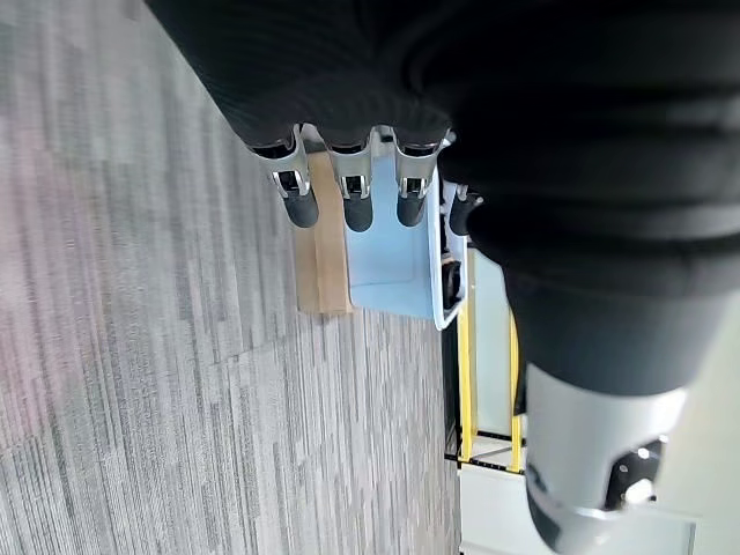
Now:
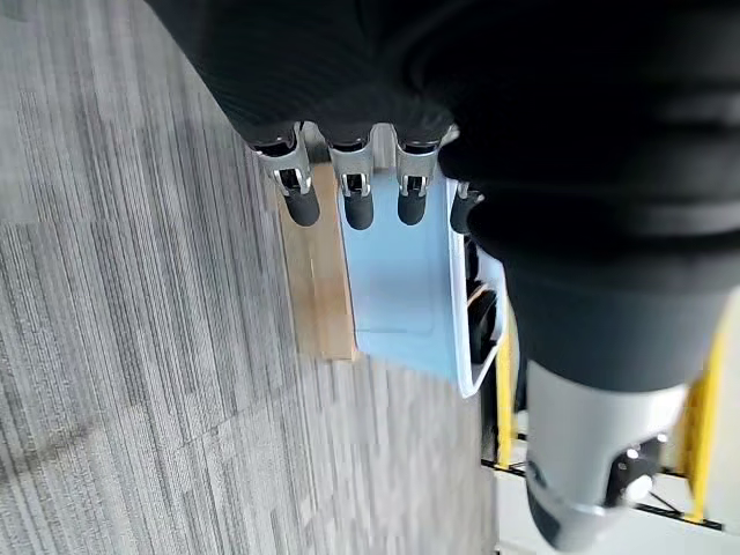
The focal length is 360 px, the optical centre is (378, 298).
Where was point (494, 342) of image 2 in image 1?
[458, 299]
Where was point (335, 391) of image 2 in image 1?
[325, 351]
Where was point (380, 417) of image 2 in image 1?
[360, 386]
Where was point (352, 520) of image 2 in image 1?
[335, 474]
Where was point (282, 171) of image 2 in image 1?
on the gripper
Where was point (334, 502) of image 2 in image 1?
[322, 452]
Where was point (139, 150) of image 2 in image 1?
[200, 126]
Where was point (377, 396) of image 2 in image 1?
[357, 365]
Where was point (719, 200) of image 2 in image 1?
on the gripper
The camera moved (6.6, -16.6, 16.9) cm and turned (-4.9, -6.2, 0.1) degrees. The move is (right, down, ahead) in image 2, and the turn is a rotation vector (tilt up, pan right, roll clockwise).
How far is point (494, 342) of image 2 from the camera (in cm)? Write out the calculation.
In image 1: (458, 299)
Lens distortion: small
Corrected for the turn = (458, 299) rotated by (4.9, 6.2, -0.1) degrees = (500, 267)
Parallax in y = 267 - 342 = -75 px
Pixels from centre = 267 - 298 = -31 px
Depth = (focal length * move down - pixels from centre * move ahead) / parallax = (360 * (-16.6) - (-31) * 16.9) / (-75) = (-5976 - (-523.9)) / (-75) = -5452.1 / (-75) = 72.7 cm
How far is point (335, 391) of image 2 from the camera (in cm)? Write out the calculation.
In image 1: (325, 351)
Lens distortion: small
Corrected for the turn = (325, 351) rotated by (4.9, 6.2, -0.1) degrees = (365, 320)
Parallax in y = 320 - 391 = -71 px
Pixels from centre = 320 - 298 = 22 px
Depth = (focal length * move down - pixels from centre * move ahead) / parallax = (360 * (-16.6) - 22 * 16.9) / (-71) = (-5976 - 371.8) / (-71) = -6347.8 / (-71) = 89.4 cm
